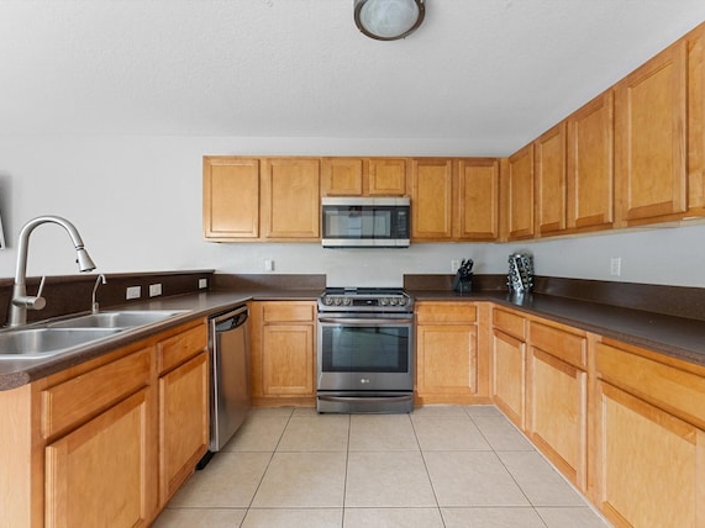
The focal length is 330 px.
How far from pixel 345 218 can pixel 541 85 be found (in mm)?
1673

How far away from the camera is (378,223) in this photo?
109 inches

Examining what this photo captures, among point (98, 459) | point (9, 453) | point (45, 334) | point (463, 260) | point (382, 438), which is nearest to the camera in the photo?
point (9, 453)

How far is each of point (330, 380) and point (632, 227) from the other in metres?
2.09

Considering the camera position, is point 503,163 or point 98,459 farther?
point 503,163

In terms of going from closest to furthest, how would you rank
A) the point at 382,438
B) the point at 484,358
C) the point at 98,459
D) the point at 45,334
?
the point at 98,459 → the point at 45,334 → the point at 382,438 → the point at 484,358

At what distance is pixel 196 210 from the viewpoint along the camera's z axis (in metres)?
3.25

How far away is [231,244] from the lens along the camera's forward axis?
3205 mm

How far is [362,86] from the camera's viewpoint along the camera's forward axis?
225cm

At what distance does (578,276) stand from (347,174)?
77.4 inches

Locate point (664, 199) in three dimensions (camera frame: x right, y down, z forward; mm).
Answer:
(1321, -274, 1366)

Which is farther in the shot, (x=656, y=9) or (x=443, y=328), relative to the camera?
(x=443, y=328)

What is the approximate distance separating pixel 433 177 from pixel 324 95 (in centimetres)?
112

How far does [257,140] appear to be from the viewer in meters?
3.19

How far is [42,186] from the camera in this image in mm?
3288

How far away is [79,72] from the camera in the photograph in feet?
7.11

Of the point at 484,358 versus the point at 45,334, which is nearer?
the point at 45,334

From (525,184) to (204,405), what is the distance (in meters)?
2.66

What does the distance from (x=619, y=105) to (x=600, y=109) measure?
12cm

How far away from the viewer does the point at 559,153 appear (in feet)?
6.85

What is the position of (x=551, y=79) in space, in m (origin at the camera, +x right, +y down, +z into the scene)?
(1.30, -1.21, 2.13)

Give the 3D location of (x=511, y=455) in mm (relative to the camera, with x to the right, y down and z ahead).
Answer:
(944, 1135, 1934)

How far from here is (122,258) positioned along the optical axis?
3.25 metres
